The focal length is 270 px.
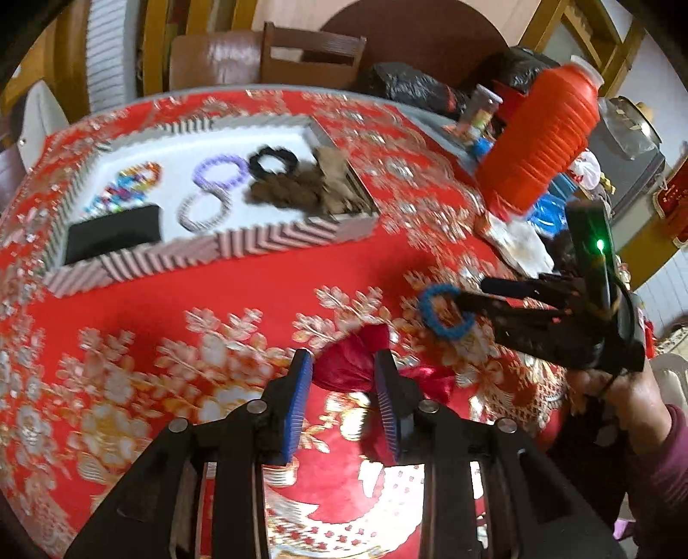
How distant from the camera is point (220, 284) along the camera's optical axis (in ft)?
0.653

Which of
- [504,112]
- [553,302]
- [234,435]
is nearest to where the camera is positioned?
[234,435]

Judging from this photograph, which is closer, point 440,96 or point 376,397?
point 376,397

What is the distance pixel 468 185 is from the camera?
411mm

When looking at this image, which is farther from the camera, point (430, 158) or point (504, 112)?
point (504, 112)

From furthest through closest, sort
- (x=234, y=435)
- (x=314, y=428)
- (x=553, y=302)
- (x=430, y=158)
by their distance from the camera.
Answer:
(x=430, y=158), (x=553, y=302), (x=314, y=428), (x=234, y=435)

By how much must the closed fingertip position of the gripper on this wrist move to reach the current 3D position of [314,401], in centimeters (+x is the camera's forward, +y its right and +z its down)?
(4.2, -2.1, 4.4)

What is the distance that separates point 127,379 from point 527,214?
1.963 ft

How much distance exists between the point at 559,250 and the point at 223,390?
0.544 m

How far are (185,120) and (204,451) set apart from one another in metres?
0.490

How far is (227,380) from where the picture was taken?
163 mm

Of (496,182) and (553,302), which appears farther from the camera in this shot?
(496,182)

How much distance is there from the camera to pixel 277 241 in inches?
8.52

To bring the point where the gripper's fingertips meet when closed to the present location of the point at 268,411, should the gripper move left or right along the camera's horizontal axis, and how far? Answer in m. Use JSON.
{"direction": "left", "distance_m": 0.024}

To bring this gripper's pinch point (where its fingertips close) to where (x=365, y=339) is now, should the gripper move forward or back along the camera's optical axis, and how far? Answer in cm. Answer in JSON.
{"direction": "forward", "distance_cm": 5.9}

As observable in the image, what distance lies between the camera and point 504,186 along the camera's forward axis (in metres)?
0.360

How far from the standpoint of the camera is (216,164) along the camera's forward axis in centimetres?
27.2

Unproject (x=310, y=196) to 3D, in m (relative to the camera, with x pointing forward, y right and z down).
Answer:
(0.251, -0.034, -0.091)

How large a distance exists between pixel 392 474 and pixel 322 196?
0.247m

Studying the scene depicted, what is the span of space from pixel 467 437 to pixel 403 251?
0.752 feet

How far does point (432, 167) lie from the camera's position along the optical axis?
422 mm

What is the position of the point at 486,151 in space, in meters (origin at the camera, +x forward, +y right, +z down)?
(0.520, 0.349, -0.339)

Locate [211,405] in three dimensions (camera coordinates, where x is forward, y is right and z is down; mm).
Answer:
(150, -90, 79)

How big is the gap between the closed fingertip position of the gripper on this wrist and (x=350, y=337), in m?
0.063

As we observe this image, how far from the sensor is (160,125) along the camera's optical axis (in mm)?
306

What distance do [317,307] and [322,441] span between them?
0.346ft

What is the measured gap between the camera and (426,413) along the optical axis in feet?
0.247
